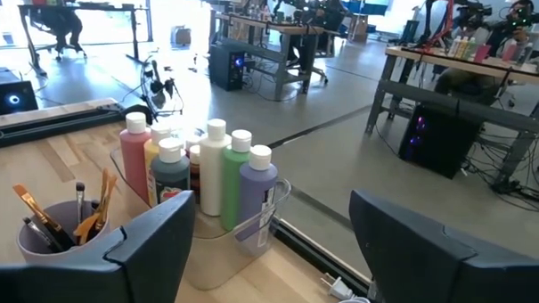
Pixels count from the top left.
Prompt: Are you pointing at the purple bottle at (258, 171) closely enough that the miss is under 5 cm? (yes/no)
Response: No

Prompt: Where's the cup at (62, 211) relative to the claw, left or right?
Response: Left

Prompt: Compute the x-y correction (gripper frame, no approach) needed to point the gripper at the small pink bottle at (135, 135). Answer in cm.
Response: 18 cm to the left, 6 cm down

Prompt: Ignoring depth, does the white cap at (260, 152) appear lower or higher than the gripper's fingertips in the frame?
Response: Higher

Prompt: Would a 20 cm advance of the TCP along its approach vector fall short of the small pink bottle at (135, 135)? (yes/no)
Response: Yes

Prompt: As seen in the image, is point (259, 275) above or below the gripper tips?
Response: Below

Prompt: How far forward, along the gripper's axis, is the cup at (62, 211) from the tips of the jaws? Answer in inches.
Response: 7 in

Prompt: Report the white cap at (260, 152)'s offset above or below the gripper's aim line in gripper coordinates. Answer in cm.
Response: 7 cm down

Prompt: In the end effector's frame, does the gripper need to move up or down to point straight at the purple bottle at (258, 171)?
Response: Down

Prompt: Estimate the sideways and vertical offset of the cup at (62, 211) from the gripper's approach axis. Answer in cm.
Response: 21 cm to the left, 11 cm down

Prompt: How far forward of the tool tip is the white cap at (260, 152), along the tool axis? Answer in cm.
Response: 24 cm

